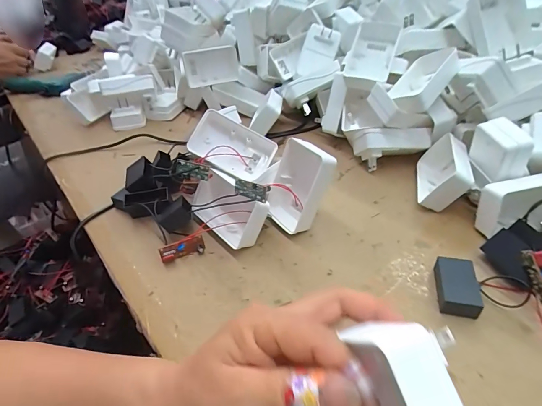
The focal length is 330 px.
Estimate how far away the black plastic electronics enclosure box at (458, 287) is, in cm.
28.0
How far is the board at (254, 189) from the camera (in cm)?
31.4
